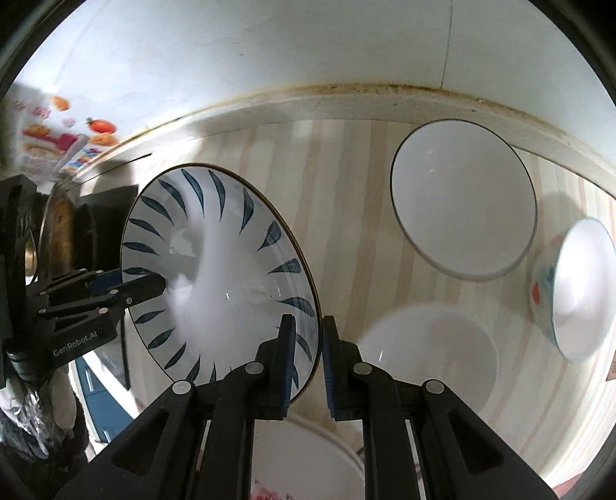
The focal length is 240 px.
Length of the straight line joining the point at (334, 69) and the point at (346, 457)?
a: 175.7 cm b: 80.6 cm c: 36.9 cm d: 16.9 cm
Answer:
c
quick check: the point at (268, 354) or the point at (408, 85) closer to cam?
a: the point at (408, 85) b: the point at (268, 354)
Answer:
b
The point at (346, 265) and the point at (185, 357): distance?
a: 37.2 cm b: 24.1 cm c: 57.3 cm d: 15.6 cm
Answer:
d
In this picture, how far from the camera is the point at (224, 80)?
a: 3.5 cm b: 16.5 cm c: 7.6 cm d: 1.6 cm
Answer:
b
